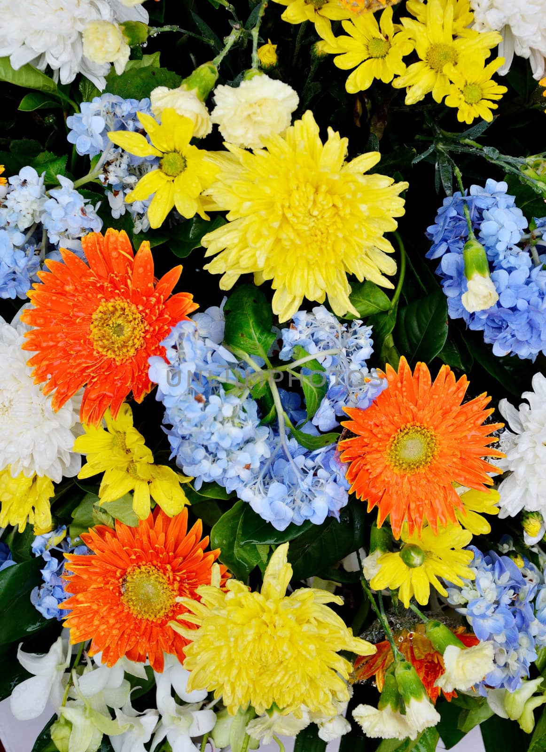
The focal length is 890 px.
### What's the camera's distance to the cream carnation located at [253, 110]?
441 millimeters, roughly.

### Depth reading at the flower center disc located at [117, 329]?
It's about 484 millimeters away.

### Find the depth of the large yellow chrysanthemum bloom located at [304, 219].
Roughly 461 millimeters.

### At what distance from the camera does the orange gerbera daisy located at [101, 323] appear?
Approximately 488 millimeters.

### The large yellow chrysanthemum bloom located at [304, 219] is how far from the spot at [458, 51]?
It's about 139 millimeters.

